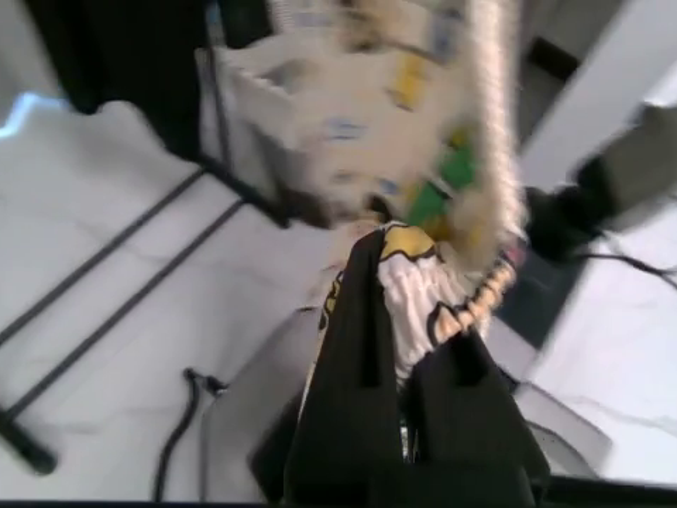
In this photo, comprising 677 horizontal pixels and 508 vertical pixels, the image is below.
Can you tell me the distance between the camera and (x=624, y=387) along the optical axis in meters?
1.032

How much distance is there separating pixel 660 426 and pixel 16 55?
1772 millimetres

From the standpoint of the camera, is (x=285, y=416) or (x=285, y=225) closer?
(x=285, y=416)

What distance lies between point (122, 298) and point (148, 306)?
0.209 ft

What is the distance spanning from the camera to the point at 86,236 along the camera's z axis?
1.104 metres

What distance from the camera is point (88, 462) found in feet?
2.915

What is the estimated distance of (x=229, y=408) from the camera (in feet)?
2.432

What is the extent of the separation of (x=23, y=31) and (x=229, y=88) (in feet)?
2.065

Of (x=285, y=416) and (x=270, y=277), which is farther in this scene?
(x=270, y=277)

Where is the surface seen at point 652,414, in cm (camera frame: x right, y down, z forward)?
(71.2, 36.4, 101.4)

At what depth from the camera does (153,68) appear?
70.1 cm

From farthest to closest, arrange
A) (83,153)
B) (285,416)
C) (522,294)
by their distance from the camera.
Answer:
(83,153)
(285,416)
(522,294)

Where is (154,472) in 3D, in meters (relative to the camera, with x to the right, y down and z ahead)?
(-0.360, 0.426, 0.893)

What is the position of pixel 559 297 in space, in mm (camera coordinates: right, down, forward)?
(294, 57, 603)

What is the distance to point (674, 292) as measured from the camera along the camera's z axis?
1.195 metres

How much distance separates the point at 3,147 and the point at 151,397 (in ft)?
2.519

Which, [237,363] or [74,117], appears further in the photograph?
[74,117]

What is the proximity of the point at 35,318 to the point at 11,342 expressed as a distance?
64mm

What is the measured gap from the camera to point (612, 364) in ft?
3.452

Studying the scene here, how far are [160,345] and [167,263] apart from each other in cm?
20.0

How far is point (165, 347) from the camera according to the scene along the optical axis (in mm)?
1010

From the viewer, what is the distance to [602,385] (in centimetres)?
102.5

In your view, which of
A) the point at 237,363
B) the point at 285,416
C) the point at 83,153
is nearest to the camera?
the point at 285,416
